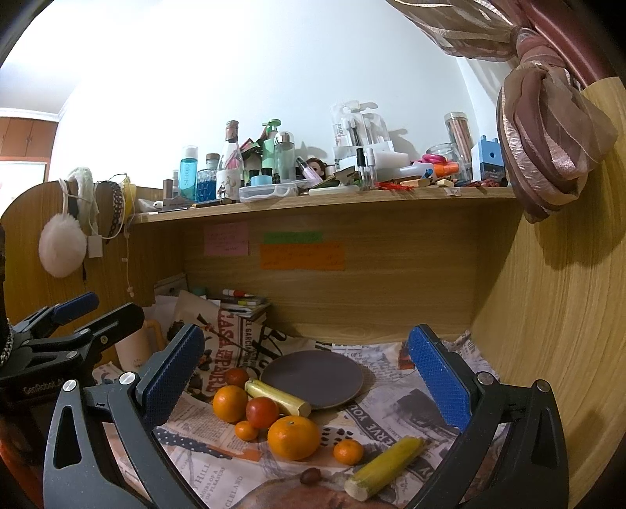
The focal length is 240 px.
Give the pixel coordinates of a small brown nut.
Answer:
[311,475]

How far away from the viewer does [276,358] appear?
1.603 feet

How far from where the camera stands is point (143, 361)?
405 millimetres

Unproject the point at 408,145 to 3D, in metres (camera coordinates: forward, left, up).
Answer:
(0.471, -0.233, 0.258)

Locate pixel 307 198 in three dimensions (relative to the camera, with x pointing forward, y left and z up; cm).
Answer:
(32.4, -0.2, 8.4)

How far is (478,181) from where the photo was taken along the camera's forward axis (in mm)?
260

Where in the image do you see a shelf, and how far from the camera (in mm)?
(325,198), 316 mm

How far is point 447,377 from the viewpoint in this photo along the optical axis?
0.07 m

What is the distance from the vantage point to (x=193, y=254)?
0.64 metres

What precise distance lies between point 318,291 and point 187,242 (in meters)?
0.40

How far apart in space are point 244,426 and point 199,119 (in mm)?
778

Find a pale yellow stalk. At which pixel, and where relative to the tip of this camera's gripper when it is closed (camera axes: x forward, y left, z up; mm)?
(278, 397), offset (184, 41, -166)

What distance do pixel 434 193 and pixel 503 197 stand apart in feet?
0.36

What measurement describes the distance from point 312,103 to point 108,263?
1.985ft

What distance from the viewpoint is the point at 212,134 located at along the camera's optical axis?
23.50 inches

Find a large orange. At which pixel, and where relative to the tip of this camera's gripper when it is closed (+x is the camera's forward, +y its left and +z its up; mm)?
(294,437), offset (105, 15, -177)

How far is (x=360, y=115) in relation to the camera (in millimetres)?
431

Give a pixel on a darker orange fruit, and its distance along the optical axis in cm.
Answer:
(236, 377), 39.7 cm

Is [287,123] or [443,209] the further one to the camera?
[287,123]

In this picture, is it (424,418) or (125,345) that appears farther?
(125,345)

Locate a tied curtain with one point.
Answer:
(548, 129)

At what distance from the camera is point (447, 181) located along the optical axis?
272 millimetres

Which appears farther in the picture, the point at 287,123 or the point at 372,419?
the point at 287,123
